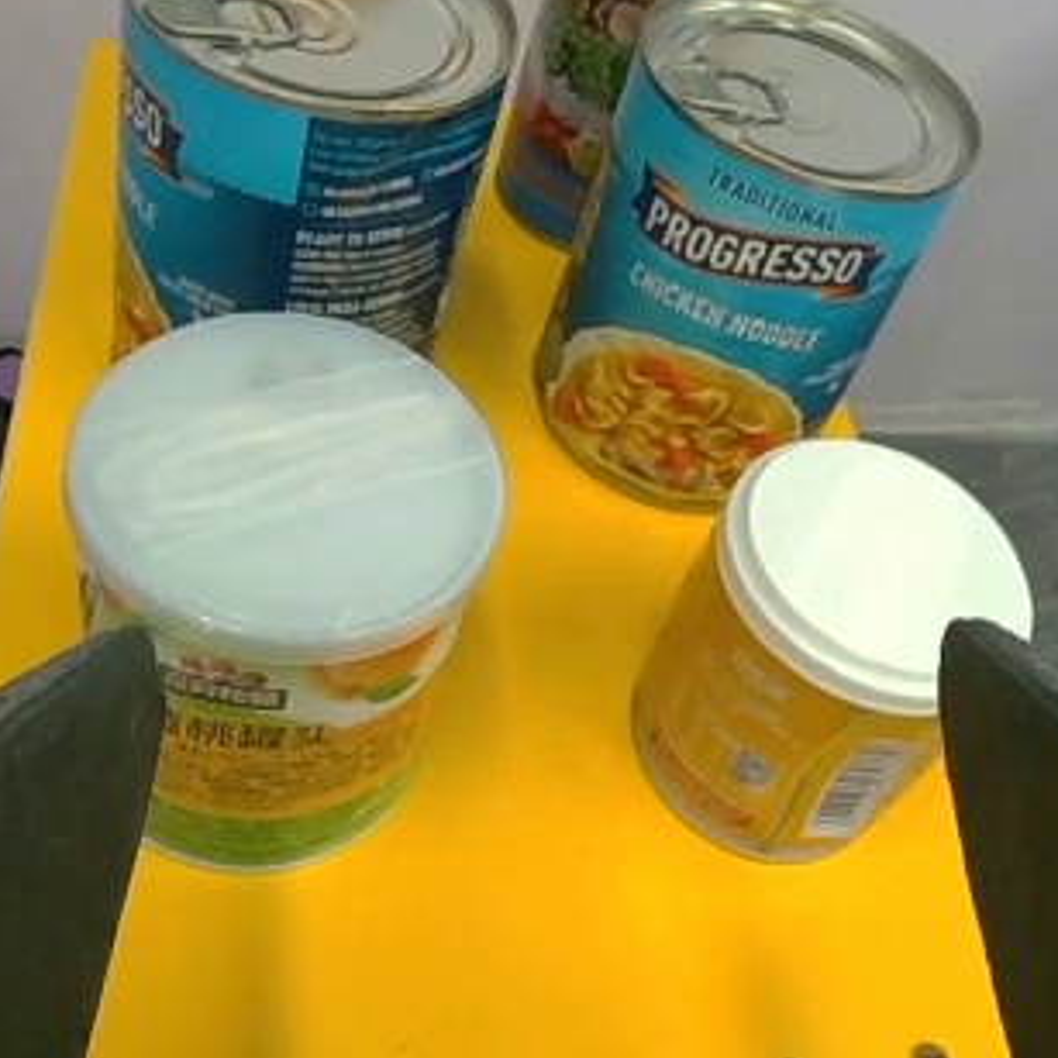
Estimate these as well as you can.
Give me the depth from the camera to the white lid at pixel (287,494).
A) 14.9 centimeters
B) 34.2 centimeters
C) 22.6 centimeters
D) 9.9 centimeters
C
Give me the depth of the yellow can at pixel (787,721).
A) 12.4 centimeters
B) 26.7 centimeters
B
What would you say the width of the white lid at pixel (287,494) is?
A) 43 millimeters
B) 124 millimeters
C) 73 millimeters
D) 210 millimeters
C
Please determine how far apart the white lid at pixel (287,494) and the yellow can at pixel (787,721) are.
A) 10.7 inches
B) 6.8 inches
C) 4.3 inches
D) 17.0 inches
C
